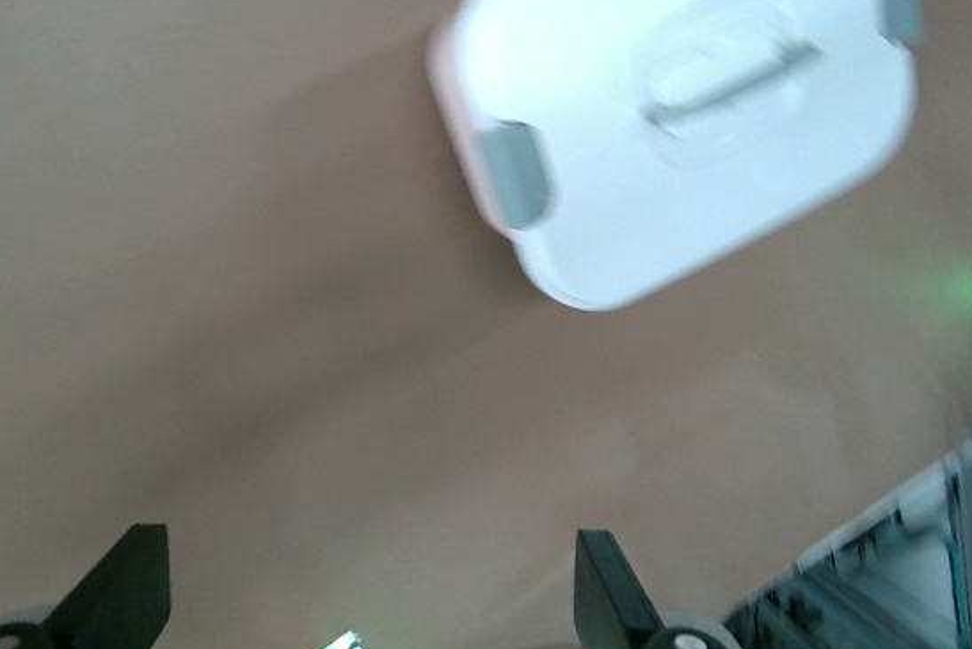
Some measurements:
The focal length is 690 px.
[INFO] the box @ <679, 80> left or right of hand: Right
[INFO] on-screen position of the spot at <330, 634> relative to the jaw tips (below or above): Below
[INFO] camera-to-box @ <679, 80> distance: 44.5 centimetres
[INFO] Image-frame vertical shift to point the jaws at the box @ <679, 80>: Up
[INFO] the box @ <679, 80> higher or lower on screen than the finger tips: Higher
